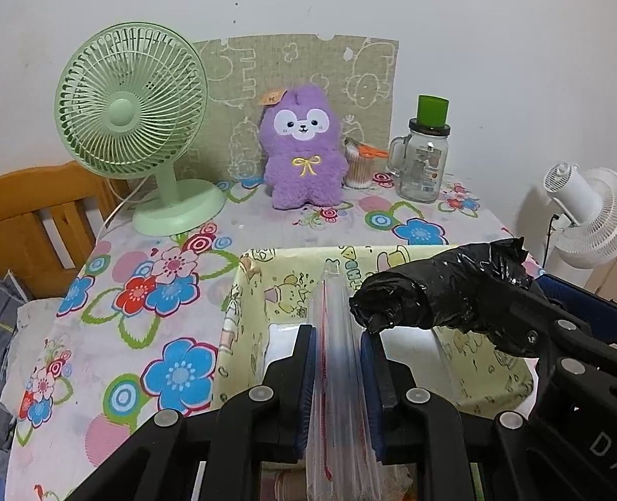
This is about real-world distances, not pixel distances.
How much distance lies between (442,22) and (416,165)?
0.315 m

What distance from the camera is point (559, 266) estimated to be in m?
0.920

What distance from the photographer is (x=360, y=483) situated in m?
0.076

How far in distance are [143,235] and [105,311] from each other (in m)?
0.165

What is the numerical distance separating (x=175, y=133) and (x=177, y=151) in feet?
0.110

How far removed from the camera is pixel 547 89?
518mm

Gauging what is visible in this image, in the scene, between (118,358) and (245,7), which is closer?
(118,358)

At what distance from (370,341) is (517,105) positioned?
742 millimetres

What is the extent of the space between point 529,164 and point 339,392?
0.833 metres

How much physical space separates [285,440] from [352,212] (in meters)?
0.445

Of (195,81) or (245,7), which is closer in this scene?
(195,81)

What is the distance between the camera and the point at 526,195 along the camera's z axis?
2.295 ft

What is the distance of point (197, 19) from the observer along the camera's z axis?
1.341ft

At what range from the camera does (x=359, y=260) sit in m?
0.257

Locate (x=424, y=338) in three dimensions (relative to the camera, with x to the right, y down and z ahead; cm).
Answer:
(11.3, 8.7, 28.1)

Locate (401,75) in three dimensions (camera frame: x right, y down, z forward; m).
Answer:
(0.172, -0.339, 0.510)

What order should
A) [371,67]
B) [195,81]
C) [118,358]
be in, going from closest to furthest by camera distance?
[118,358]
[195,81]
[371,67]

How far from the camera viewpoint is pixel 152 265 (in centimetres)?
39.5

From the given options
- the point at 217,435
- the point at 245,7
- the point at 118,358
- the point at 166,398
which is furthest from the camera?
the point at 245,7

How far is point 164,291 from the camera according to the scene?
35.3 cm

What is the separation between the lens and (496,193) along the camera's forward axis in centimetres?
68.9

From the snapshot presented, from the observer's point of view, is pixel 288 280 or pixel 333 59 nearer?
pixel 288 280

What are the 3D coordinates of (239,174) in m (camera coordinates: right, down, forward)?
(-0.140, -0.153, 0.603)
